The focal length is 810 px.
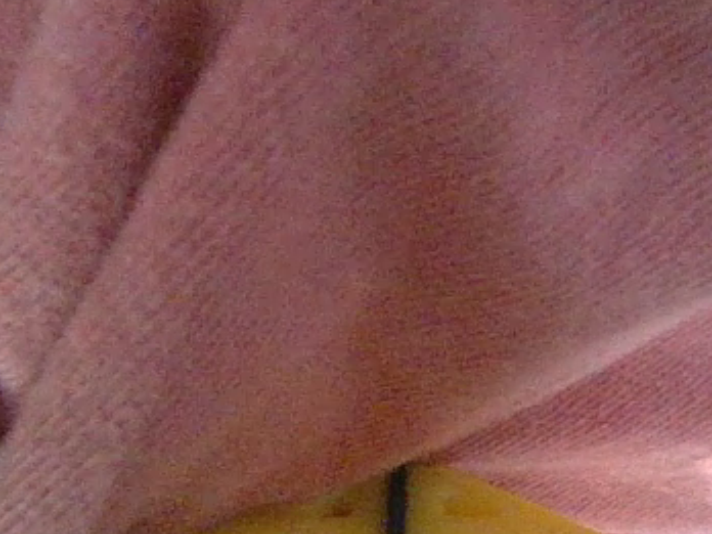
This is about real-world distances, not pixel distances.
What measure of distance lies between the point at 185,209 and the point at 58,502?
2.5cm

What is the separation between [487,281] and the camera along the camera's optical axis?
0.08m

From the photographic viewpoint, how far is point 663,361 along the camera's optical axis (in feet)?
0.31

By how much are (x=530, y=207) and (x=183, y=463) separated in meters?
0.04

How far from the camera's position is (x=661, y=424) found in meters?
0.10

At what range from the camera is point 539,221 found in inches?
3.09

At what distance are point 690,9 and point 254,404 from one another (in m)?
0.06

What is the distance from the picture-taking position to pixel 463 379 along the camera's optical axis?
8.3cm

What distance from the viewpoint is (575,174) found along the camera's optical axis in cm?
7.7

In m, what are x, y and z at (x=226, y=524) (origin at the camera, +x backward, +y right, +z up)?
(-0.077, -0.012, -0.024)

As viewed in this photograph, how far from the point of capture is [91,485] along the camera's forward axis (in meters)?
0.07

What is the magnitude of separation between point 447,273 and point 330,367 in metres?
0.01

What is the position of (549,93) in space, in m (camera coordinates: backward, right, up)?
(-0.075, 0.018, 0.017)

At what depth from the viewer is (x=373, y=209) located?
7.6 centimetres

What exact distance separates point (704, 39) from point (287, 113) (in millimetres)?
41

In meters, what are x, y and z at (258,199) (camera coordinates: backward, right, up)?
(-0.068, -0.008, 0.006)

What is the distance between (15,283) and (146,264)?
1.0 centimetres

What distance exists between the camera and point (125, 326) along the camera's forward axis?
0.218ft
